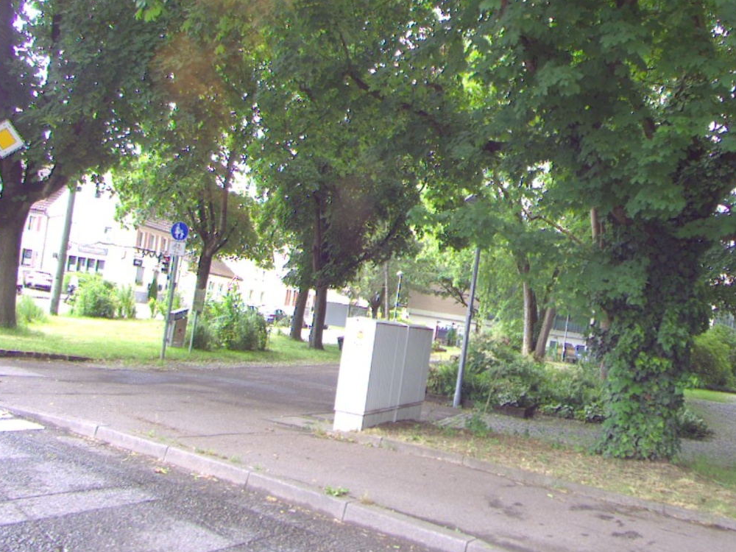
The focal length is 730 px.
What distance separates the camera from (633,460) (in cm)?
833

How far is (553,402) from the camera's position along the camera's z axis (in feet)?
50.9

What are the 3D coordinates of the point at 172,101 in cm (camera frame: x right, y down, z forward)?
(-328, -283, 1292)

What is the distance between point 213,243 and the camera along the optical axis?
104 ft

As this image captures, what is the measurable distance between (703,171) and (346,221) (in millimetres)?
18314

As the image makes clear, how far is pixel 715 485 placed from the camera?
7.66m

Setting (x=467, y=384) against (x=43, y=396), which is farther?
(x=467, y=384)

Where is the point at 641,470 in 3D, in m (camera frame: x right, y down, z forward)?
(3.13, 2.14, 7.97)

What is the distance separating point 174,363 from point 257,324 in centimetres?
726

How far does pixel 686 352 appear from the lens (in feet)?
27.2

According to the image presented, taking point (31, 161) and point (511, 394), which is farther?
point (31, 161)

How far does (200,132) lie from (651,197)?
911cm

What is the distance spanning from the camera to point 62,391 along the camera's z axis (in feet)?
31.8

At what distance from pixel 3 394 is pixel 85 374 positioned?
312 centimetres

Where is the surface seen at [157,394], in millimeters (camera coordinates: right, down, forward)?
(-2940, 1631, 10588)

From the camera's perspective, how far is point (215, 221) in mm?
32006

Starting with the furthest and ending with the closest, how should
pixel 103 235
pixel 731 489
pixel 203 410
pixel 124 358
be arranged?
pixel 103 235, pixel 124 358, pixel 203 410, pixel 731 489

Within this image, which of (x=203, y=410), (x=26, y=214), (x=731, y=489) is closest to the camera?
(x=731, y=489)

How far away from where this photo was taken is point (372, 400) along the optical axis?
866 cm

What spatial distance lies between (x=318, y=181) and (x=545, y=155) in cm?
1653

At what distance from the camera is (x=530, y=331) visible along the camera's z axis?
4159 cm

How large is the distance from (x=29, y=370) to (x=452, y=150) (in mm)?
7119

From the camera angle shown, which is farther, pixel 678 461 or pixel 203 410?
pixel 203 410
